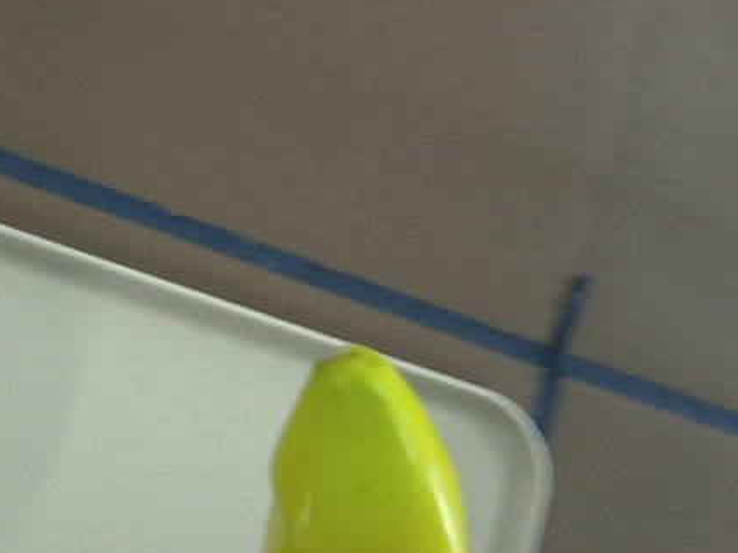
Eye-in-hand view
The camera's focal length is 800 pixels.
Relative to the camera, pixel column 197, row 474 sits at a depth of 28 cm.
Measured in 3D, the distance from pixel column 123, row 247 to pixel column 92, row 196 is 2 cm.
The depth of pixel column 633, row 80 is 31 cm.
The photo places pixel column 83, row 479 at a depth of 27 cm.
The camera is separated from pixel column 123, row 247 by 28 cm.
